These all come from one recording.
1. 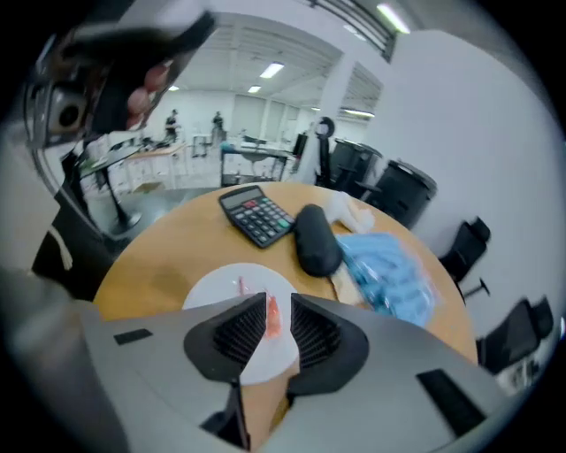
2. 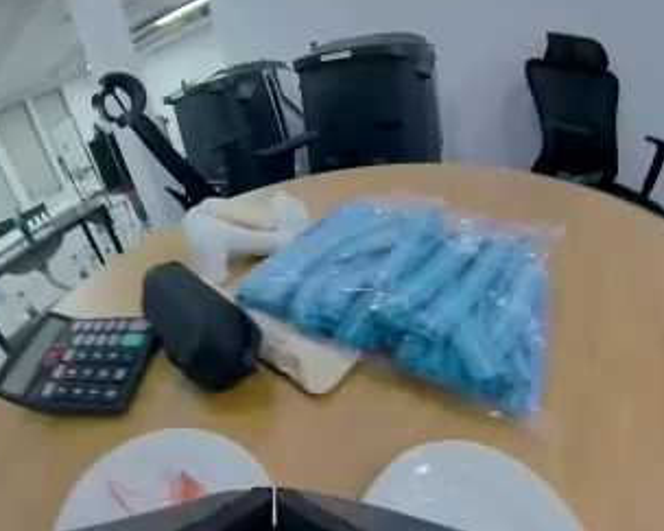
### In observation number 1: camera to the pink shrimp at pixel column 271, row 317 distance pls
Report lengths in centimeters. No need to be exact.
Looks like 15 cm.

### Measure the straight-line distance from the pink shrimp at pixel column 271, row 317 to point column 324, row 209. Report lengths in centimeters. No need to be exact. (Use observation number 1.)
It comes to 28 cm.

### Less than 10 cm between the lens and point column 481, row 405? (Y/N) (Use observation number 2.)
N

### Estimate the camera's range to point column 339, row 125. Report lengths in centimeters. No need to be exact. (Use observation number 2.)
Somewhere near 141 cm.

